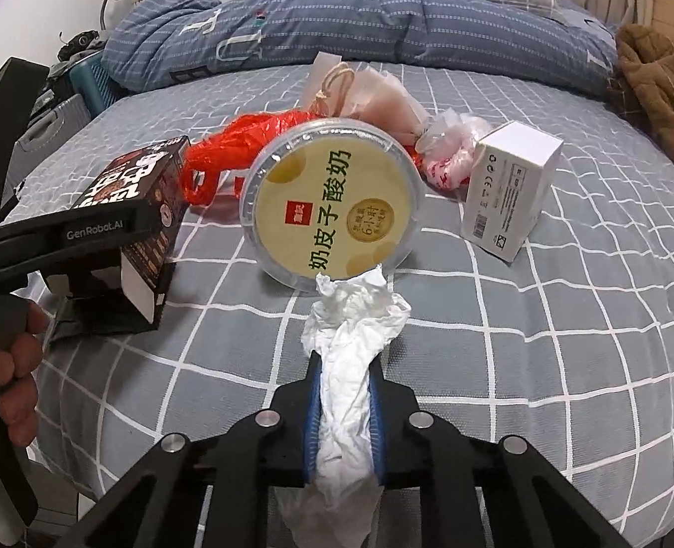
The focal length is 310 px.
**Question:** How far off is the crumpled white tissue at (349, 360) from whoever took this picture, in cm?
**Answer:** 10.7cm

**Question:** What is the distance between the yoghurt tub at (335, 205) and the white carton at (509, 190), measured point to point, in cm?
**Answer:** 9.6cm

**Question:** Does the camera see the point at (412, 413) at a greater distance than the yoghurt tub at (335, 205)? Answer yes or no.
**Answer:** no

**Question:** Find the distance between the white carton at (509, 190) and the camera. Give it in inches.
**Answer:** 5.7in

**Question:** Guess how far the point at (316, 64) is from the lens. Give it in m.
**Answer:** 0.175m

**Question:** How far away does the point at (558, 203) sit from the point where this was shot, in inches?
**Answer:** 8.2in

